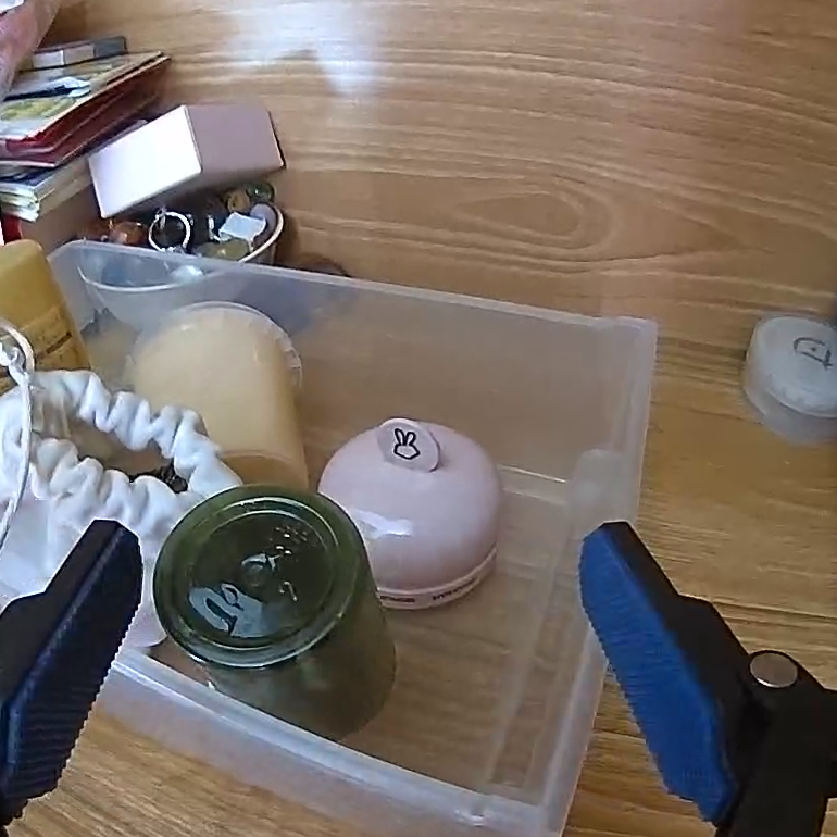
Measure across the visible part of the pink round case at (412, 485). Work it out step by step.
Physical size ≈ 5.9 cm
Edges: (377, 426), (472, 588)
Size in pixels = √((472 - 377)² + (588 - 426)²) = 188 px
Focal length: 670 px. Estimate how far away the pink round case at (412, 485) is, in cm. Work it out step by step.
Distance = focal length × physical size / size in pixels = 670 × 5.9 / 188 = 21.0 cm
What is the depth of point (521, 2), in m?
0.25
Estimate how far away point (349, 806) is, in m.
0.13
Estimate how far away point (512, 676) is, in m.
0.18
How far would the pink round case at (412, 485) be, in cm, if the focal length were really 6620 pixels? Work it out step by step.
Distance = focal length × physical size / size in pixels = 6620 × 5.9 / 188 = 207.8 cm
